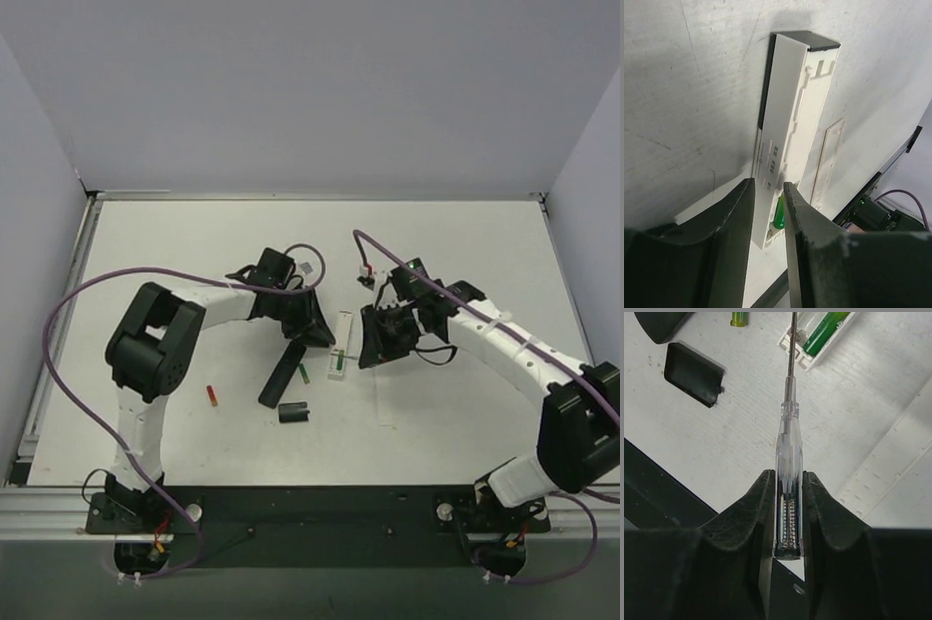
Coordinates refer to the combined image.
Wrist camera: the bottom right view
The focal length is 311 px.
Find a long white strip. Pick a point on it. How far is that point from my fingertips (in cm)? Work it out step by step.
Where the fingertips would meet: pixel (788, 477), depth ≈ 14.9 cm
Long white strip: pixel (914, 435), depth ≈ 21.4 cm
Ahead = object depth − fingertip depth = 21.4 − 14.9 = 6.5 cm
Right of the fingertips ≈ 8.6 cm
Down from the fingertips ≈ -2.0 cm
Distance = √(ahead² + right² + down²) = √(6.5² + 8.6² + (-2.0)²) = 11.0 cm
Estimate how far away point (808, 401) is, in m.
0.241
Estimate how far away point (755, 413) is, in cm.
26.8
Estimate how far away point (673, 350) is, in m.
0.271
